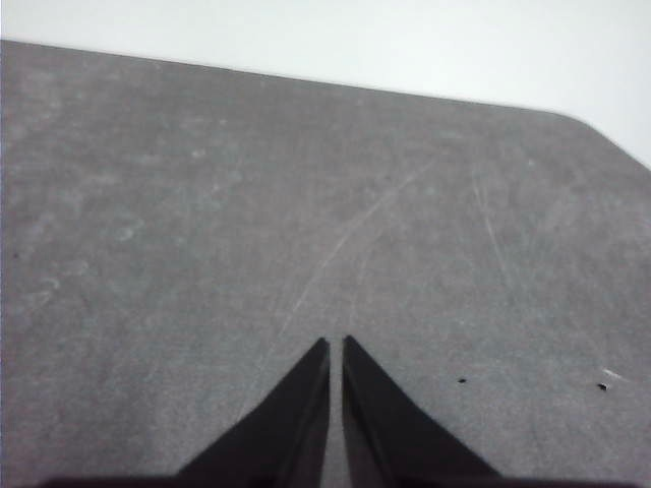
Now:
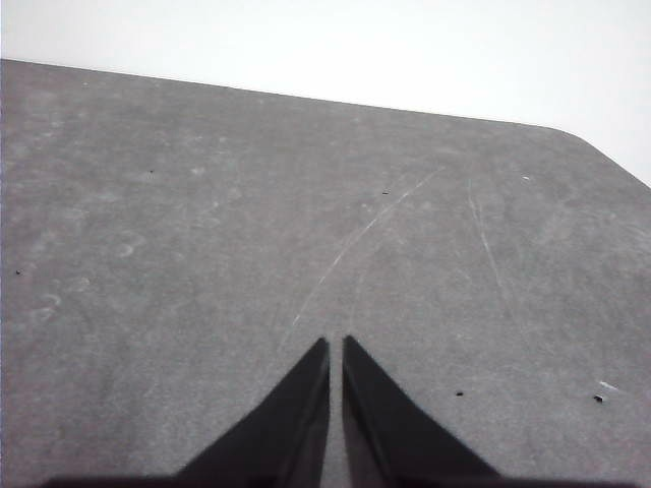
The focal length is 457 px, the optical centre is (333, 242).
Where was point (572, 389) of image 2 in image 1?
[575, 377]
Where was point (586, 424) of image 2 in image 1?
[589, 412]
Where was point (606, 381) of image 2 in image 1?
[610, 369]
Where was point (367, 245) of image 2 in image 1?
[370, 230]
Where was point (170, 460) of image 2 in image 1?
[170, 444]
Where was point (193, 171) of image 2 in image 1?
[194, 154]
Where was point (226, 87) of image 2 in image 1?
[227, 69]
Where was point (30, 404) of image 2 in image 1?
[28, 388]
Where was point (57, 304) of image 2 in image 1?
[56, 288]
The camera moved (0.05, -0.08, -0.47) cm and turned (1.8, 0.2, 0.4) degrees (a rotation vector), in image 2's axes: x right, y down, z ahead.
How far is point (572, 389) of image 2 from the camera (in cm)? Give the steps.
Match in image 1: (575, 377)
Lens distortion: small
With the camera's turn undone = (575, 377) rotated by (-1.8, -0.2, -0.4) degrees = (576, 391)
Shift in x = 576 - 572 = 4 px, too small to triangulate
Depth: about 28.6 cm
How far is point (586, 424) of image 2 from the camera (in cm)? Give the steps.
Match in image 1: (589, 412)
Lens distortion: small
With the camera's turn undone = (589, 412) rotated by (-1.8, -0.2, -0.4) degrees = (591, 426)
Shift in x = 591 - 586 = 5 px, too small to triangulate
Depth: about 26.5 cm
